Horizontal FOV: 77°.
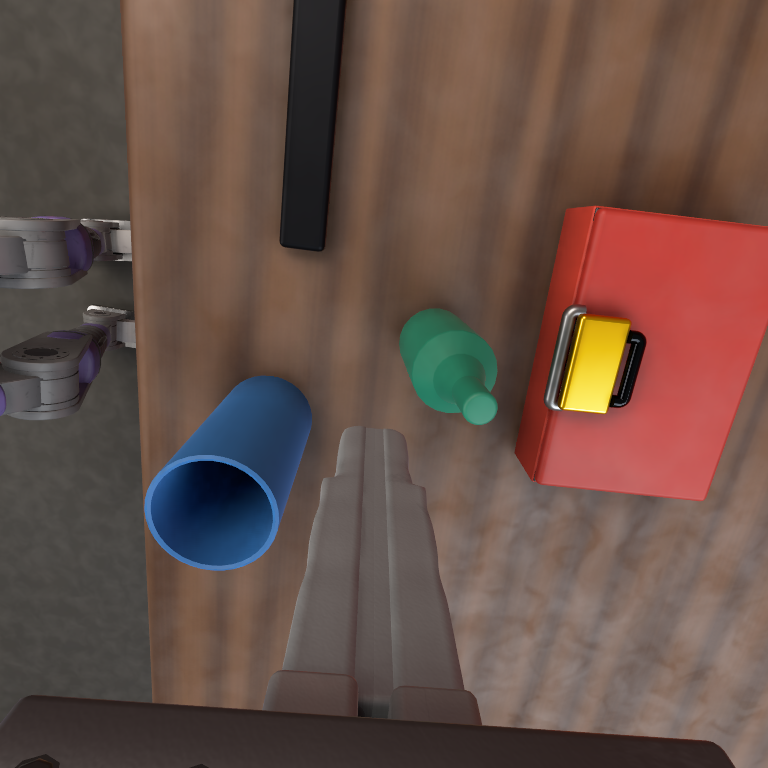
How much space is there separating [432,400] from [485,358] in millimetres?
36

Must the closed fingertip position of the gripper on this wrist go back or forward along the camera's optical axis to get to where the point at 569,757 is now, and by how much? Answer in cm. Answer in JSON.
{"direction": "back", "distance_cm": 11.3}

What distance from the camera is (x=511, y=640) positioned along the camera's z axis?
43.2 cm

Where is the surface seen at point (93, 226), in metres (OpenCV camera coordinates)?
(-0.580, -0.314, 0.964)

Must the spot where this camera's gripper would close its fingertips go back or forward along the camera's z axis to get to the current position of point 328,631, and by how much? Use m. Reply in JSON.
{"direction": "back", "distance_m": 0.088}

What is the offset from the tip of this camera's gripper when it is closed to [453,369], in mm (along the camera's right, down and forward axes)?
(39, -30, 74)

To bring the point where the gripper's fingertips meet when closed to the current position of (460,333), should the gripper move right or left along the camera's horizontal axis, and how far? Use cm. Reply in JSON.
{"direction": "right", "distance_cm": 4.5}

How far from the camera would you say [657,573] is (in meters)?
0.41

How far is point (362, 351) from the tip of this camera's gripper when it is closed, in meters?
0.19

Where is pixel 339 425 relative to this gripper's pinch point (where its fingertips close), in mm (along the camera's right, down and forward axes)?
(-30, 9, 199)

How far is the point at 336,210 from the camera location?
1.047 feet

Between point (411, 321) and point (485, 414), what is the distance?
0.12m

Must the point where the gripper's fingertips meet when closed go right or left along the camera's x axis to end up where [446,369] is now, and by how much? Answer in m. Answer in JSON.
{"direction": "right", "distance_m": 0.036}

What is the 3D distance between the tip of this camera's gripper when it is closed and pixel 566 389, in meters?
0.17

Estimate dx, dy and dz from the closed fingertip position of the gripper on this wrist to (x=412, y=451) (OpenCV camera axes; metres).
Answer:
(0.026, 0.029, 0.207)

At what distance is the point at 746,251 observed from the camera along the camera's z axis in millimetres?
278

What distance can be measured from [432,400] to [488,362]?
3.6 cm

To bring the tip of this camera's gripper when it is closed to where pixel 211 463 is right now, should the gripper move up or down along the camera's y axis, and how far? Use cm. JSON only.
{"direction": "down", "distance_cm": 3.0}

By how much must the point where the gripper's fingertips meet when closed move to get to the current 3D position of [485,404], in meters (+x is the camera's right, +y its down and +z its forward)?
(0.049, -0.014, 0.045)

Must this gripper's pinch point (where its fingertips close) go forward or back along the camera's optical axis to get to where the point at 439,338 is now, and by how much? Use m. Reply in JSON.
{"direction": "forward", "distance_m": 0.090}
